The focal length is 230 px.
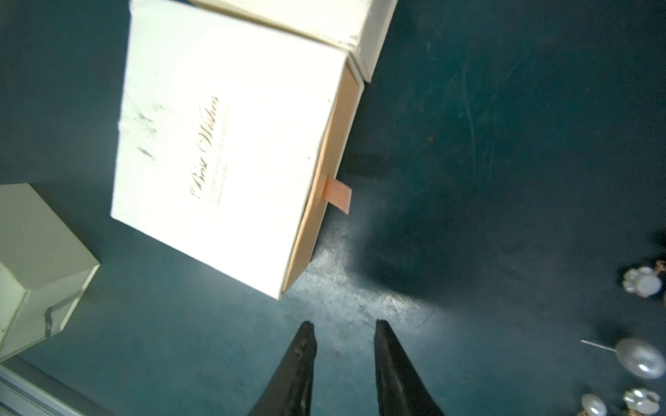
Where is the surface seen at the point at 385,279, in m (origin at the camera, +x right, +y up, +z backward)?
(0.027, -0.036, -0.124)

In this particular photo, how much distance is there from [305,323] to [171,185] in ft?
0.26

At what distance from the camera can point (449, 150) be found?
108 millimetres

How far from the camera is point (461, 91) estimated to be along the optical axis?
104mm

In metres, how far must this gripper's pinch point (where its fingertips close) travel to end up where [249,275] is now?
0.04

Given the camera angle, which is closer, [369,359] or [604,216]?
[604,216]

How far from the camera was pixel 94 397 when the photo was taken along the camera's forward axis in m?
0.19

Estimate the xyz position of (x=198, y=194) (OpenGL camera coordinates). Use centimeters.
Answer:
(-5.8, 0.4, -9.9)

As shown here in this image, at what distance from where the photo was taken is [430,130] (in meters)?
0.11

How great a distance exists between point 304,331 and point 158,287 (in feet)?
0.43

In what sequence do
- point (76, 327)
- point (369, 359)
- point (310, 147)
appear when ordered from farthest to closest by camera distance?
point (76, 327) → point (369, 359) → point (310, 147)

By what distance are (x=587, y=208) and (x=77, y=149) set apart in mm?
289

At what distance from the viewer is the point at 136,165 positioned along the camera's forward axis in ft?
0.34

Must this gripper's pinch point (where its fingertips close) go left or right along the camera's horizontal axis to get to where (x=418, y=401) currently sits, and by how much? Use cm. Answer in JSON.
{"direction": "right", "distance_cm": 2.0}

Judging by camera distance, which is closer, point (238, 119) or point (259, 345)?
point (238, 119)

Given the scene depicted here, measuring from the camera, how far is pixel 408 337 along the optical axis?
0.413 feet

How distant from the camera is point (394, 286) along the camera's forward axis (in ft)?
0.41

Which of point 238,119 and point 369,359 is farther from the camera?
point 369,359

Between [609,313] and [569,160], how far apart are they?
2.65 inches

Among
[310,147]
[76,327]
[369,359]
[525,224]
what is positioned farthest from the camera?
[76,327]

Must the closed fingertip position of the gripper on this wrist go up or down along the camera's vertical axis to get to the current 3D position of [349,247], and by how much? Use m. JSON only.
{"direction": "up", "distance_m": 0.030}

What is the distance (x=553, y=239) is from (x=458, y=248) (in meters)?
0.04

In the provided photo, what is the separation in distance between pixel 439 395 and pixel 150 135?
187 mm

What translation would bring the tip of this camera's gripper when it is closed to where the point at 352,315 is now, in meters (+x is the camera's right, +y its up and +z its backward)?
(0.010, -0.007, -0.036)

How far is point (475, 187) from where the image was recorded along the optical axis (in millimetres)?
108

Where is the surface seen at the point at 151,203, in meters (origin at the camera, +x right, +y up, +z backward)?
(-0.082, 0.001, -0.105)

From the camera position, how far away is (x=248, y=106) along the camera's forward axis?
0.09 meters
